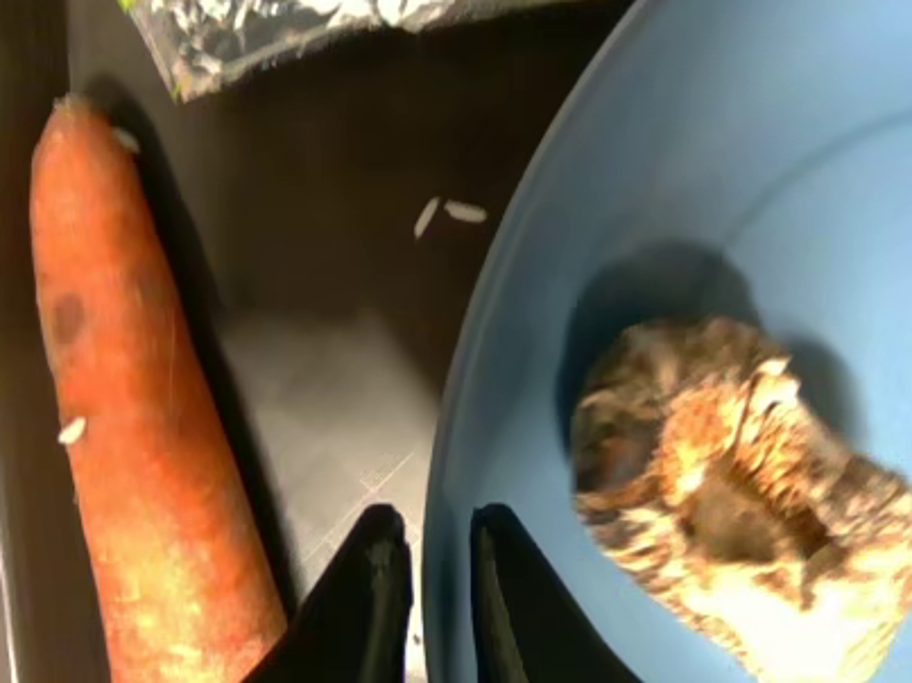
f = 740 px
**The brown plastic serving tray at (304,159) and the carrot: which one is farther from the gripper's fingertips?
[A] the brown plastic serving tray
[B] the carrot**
[A] the brown plastic serving tray

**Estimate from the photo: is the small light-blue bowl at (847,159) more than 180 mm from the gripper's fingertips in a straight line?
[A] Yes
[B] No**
[B] No

